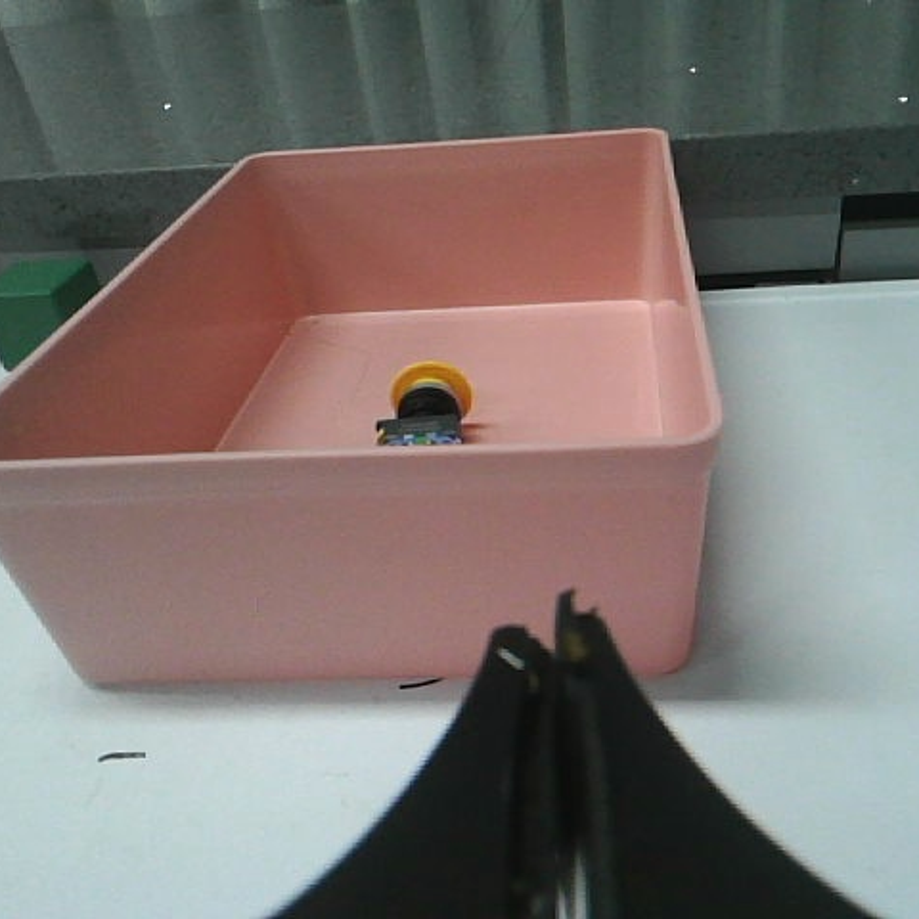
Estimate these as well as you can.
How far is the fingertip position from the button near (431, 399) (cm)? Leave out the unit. 31.5
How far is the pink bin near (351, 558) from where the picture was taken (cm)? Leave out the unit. 29.4
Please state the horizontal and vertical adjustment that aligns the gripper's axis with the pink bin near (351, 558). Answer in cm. 6.1 left, 6.7 down
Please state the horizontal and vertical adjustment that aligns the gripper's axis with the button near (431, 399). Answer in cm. 5.1 left, 6.2 down
